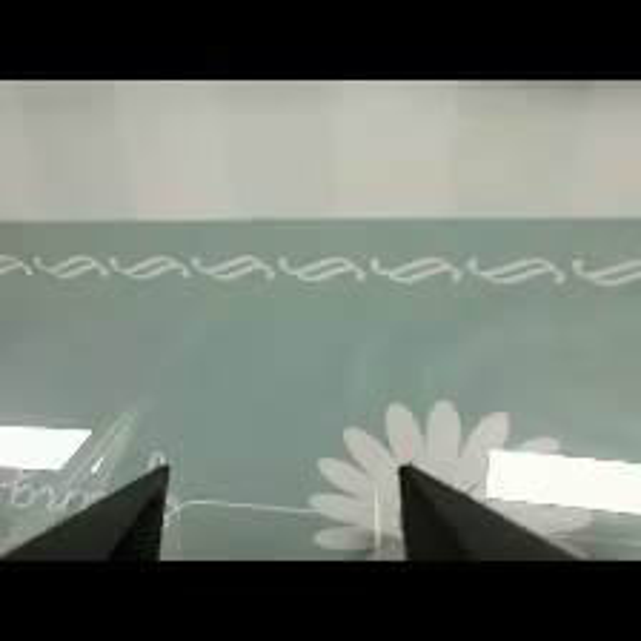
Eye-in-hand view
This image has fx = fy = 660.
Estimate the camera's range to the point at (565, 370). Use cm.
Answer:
about 25.4 cm
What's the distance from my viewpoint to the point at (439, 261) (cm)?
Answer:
about 24.5 cm
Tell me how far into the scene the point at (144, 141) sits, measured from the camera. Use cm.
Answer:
about 24.8 cm
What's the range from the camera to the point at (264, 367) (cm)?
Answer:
about 28.3 cm
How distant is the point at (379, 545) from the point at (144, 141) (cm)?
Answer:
about 20.6 cm
